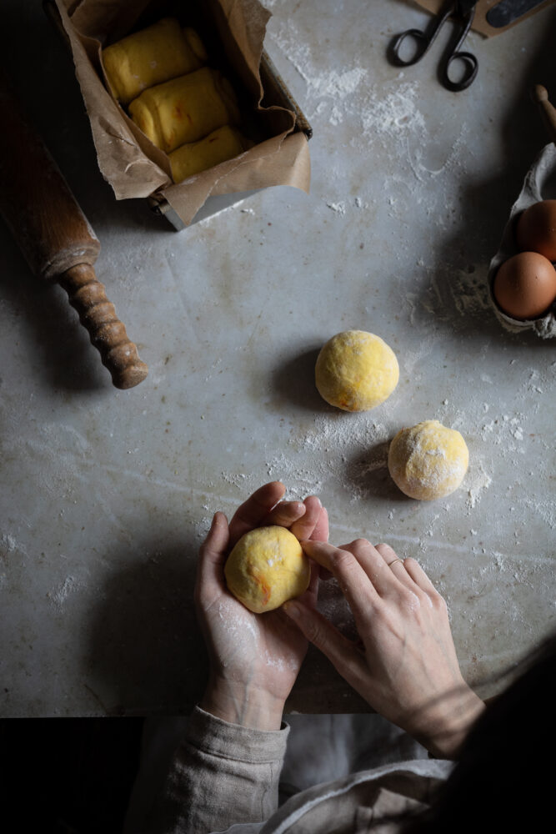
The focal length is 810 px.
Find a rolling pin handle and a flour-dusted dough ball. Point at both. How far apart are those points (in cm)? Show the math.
Rolling pin handle: pixel (103, 325), depth ≈ 57.0 cm
Flour-dusted dough ball: pixel (267, 569), depth ≈ 52.5 cm
Offset across the image ≈ 19.9 cm
Depth offset = 57.0 - 52.5 = 4.5 cm
Distance = √(offset across the image² + depth offset²) = √(19.9² + 4.5²) = 20.4 cm
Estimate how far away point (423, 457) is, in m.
0.57
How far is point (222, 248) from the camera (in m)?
0.62
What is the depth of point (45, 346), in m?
0.61
